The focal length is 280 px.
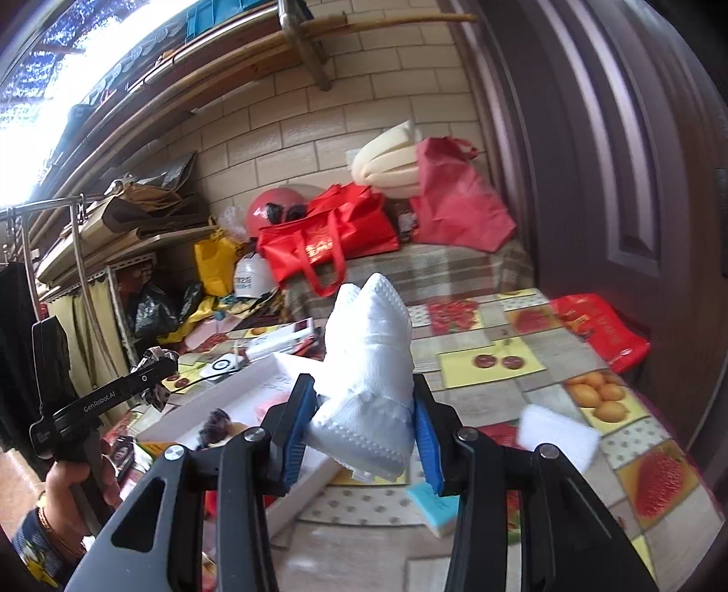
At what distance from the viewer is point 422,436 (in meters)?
0.089

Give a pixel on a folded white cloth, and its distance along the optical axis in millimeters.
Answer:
[371, 328], 117 millimeters

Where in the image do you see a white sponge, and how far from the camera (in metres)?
(558, 437), 0.195 metres

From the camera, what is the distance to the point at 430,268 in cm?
74.5

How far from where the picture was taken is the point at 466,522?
46mm

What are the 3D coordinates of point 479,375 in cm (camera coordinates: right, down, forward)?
(17.5, 9.9, 38.3)

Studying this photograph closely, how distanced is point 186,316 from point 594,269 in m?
1.404

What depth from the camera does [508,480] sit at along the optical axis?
62mm

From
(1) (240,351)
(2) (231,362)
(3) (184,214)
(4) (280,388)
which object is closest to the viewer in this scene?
(4) (280,388)

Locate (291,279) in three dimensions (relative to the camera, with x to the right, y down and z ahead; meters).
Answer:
(-0.210, -0.086, 0.823)

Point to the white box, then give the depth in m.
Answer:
(219, 396), 0.397 m

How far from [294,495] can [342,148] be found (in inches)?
43.75

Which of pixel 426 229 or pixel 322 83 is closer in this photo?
pixel 426 229

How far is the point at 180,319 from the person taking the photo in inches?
36.45

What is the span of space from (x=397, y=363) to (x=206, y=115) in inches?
57.83

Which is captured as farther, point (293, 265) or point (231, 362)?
point (293, 265)

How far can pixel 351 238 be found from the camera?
736 millimetres

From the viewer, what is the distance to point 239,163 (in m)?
1.029

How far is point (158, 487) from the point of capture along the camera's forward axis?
5.0 cm

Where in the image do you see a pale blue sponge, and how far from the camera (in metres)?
(432, 506), 0.183 metres

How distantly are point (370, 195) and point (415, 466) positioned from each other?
68.4 cm
